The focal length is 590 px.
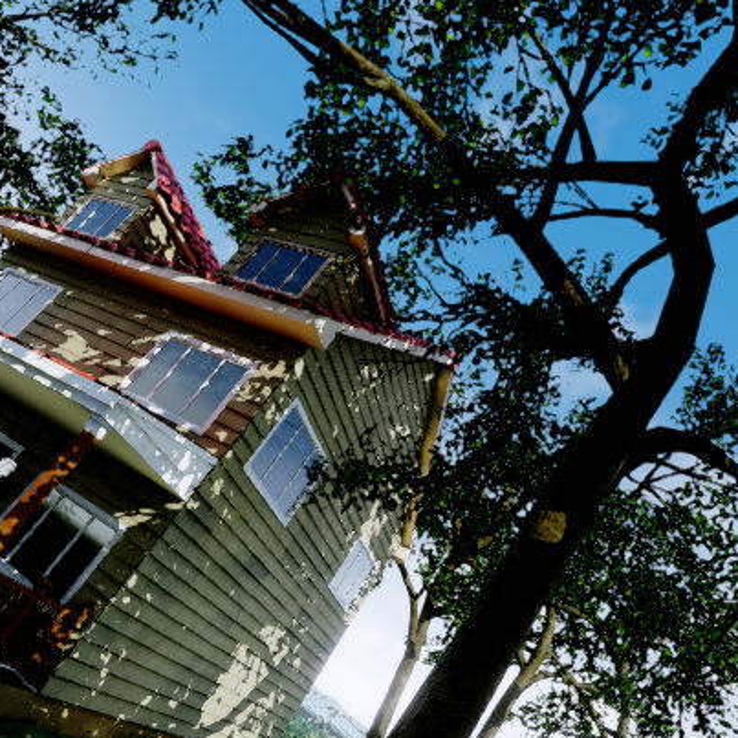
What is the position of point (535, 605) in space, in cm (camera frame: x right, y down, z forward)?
(109, 157, 379)

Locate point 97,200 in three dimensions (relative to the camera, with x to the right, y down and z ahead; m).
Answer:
(-5.93, -3.58, 12.87)

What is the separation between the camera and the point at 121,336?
9785mm

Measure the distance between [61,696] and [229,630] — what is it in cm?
317

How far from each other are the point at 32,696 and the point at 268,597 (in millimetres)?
4469

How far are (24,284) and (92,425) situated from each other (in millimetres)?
7144

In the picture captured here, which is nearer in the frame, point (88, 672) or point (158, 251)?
point (88, 672)

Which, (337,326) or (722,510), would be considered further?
(722,510)

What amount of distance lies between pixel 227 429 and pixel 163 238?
20.8 ft

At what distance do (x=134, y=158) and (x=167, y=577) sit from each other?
31.6 ft

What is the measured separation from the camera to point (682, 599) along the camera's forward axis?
7.54 metres

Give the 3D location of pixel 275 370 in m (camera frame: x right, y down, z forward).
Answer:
(-1.40, 0.07, 8.56)

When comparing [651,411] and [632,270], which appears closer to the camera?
[651,411]

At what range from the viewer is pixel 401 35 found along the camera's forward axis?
34.5ft

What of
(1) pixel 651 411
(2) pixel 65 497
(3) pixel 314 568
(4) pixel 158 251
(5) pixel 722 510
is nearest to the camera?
(1) pixel 651 411

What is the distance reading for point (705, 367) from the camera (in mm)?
30543

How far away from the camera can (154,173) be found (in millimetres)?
12395

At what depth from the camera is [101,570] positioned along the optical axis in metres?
6.93

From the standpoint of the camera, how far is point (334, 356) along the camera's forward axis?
9.41 metres

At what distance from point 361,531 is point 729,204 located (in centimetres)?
892

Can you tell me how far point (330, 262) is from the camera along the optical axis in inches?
387

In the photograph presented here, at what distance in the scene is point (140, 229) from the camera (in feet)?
39.7

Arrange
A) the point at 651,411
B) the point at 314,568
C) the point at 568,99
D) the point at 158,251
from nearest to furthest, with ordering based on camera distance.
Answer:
1. the point at 651,411
2. the point at 568,99
3. the point at 314,568
4. the point at 158,251
